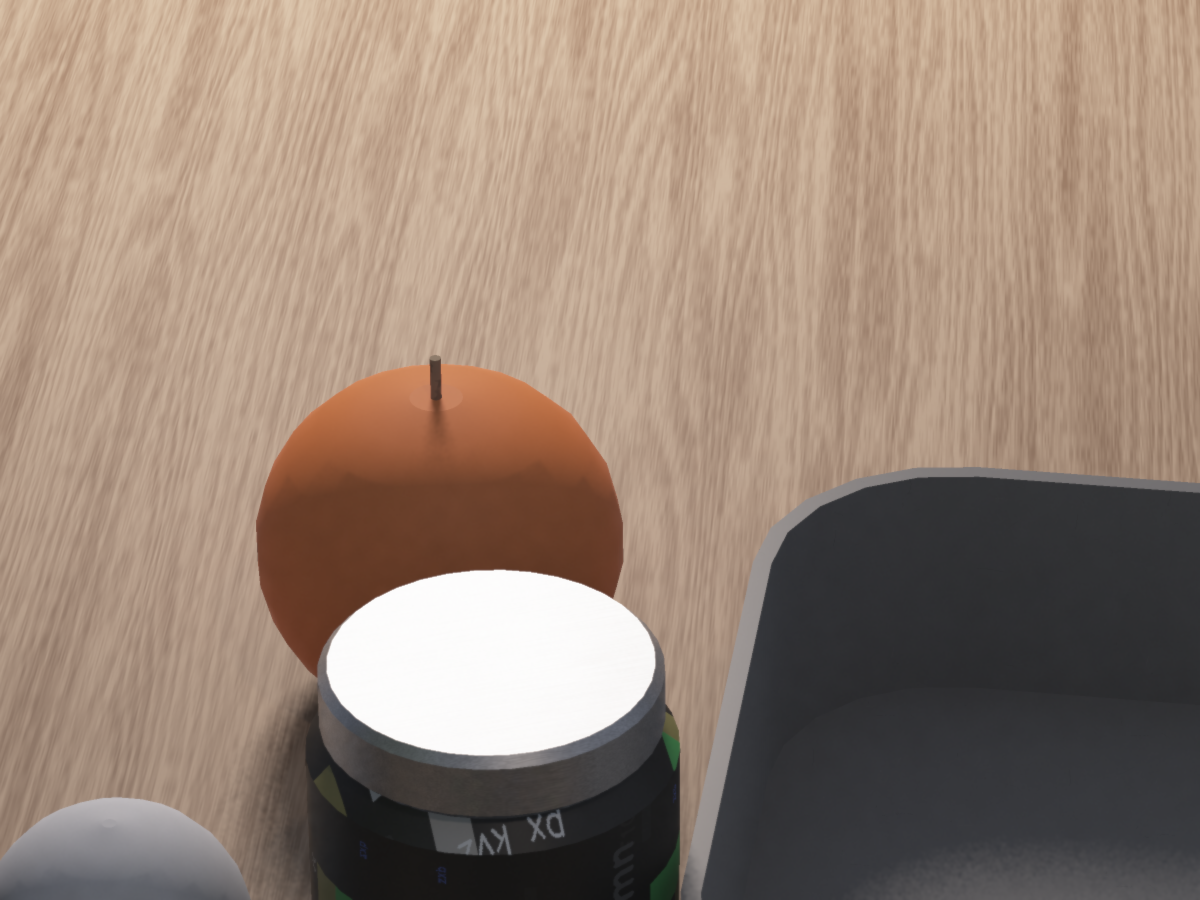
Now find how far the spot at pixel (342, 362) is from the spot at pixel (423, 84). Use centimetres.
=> 15.2 cm
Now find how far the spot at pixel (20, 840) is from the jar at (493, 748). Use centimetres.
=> 11.8 cm
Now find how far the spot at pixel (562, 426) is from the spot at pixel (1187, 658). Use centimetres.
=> 15.1 cm
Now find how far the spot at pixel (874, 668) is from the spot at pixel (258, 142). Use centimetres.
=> 31.4 cm
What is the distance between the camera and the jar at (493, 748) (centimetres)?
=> 97.4 cm
